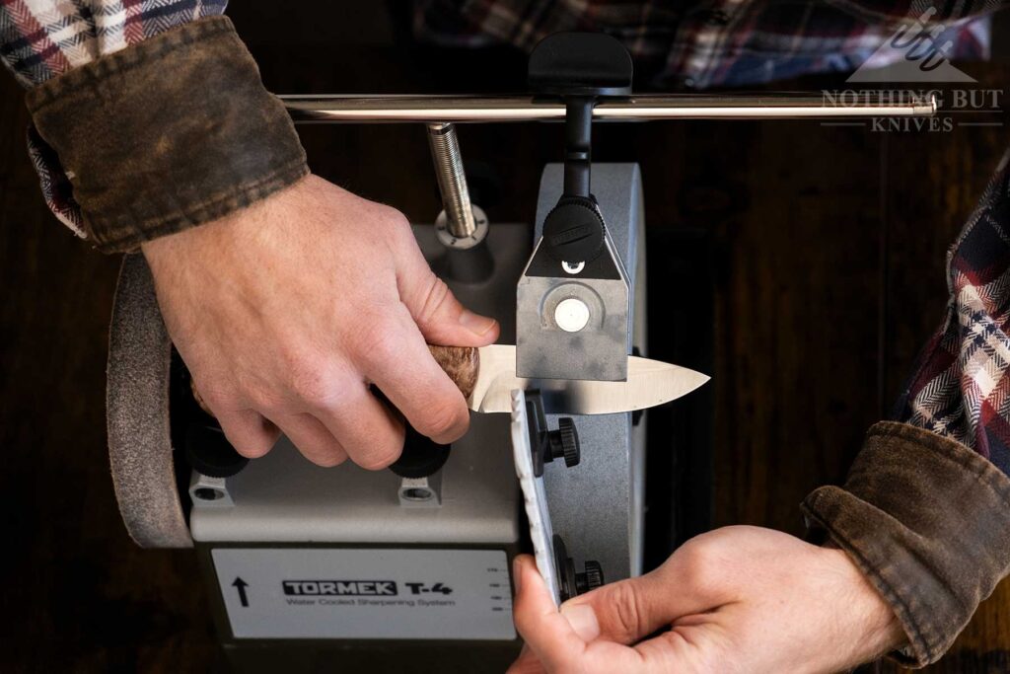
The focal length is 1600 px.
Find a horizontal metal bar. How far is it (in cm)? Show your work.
Location: (604, 108)
Endpoints: (291, 108), (932, 108)
Size in pixels = 932 − 291 = 641 px
Actual size ≈ 25.1 cm
Depth = focal length × actual size ÷ size in pixels = 1600 × 25.1 ÷ 641 = 62.7 cm
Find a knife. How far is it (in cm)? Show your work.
Location: (559, 393)
Endpoints: (443, 369), (703, 383)
Size in pixels = √((703 − 443)² + (383 − 369)²) = 260 px
Actual size ≈ 10.5 cm
Depth = focal length × actual size ÷ size in pixels = 1600 × 10.5 ÷ 260 = 64.6 cm
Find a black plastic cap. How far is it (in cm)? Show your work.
Location: (581, 66)
Endpoints: (530, 62), (633, 68)
Size in pixels = √((633 − 530)² + (68 − 62)²) = 103 px
Actual size ≈ 3.9 cm
Depth = focal length × actual size ÷ size in pixels = 1600 × 3.9 ÷ 103 = 60.6 cm
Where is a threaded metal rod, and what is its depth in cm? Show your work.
Location: (452, 180)
Endpoints: (438, 123), (465, 238)
Size in pixels = √((465 − 438)² + (238 − 123)²) = 118 px
Actual size ≈ 5.0 cm
Depth = focal length × actual size ÷ size in pixels = 1600 × 5.0 ÷ 118 = 67.8 cm
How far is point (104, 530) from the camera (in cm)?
87.3
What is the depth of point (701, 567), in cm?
60.2
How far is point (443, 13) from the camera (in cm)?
85.9
